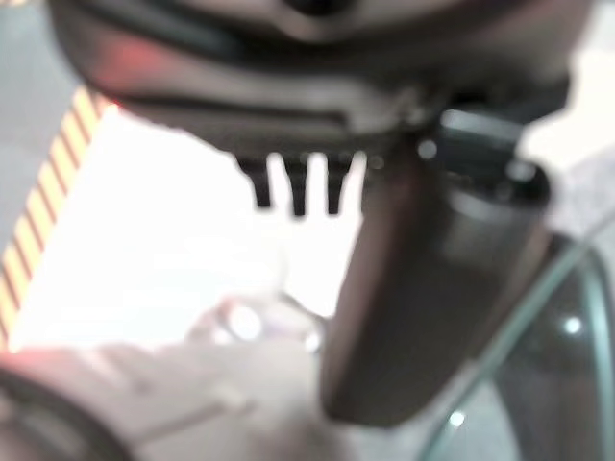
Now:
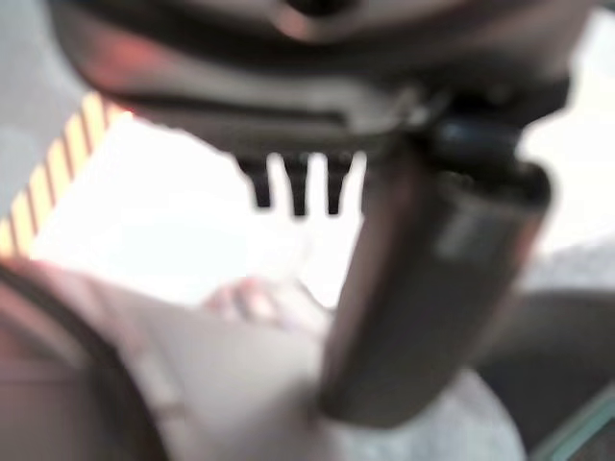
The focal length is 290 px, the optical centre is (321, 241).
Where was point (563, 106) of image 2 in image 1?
on the gripper
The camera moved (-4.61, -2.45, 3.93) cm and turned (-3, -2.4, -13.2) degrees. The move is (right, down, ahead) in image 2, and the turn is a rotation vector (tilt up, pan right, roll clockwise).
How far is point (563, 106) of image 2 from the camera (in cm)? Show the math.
In image 1: it moves with the camera, so can't triangulate
Depth ≈ 5.1 cm
